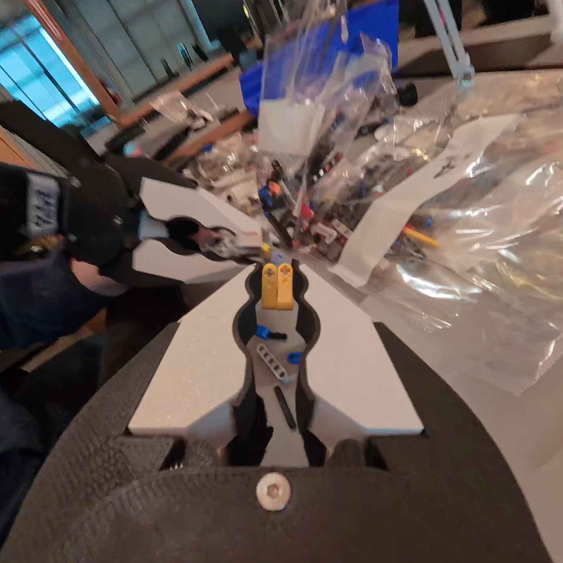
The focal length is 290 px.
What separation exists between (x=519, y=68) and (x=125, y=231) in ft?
1.714

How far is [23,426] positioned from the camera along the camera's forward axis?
0.919 ft

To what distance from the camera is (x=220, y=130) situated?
756mm

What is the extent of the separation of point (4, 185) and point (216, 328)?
0.160 metres

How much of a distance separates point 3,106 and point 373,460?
1.696 metres

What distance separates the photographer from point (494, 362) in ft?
0.519

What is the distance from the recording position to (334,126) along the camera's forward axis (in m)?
0.281

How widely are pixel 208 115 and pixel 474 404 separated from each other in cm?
91.9

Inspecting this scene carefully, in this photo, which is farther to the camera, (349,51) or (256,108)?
(256,108)

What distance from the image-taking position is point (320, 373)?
7.6 cm

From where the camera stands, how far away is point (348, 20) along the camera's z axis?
0.531m

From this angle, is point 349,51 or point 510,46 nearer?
point 510,46

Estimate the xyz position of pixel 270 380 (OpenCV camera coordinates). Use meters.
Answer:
(-0.008, 0.075, 0.211)

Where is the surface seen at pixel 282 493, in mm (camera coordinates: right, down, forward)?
(0, 39, 51)

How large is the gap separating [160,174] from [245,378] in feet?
0.571

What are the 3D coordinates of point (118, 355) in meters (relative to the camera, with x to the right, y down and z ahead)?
(-0.159, 0.073, 0.273)

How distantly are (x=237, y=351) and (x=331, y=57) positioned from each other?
0.285m

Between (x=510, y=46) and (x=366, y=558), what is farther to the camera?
(x=510, y=46)

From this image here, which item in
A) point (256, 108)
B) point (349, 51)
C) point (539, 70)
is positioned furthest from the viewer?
point (256, 108)

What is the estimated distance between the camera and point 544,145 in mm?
224

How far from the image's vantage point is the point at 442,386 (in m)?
0.073

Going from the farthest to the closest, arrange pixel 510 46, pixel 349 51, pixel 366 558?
1. pixel 349 51
2. pixel 510 46
3. pixel 366 558

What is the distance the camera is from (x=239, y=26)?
4772mm
